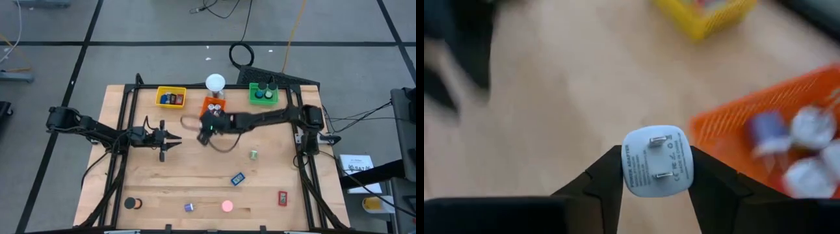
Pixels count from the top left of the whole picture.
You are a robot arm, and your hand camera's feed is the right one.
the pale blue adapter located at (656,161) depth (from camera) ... 0.09 metres.
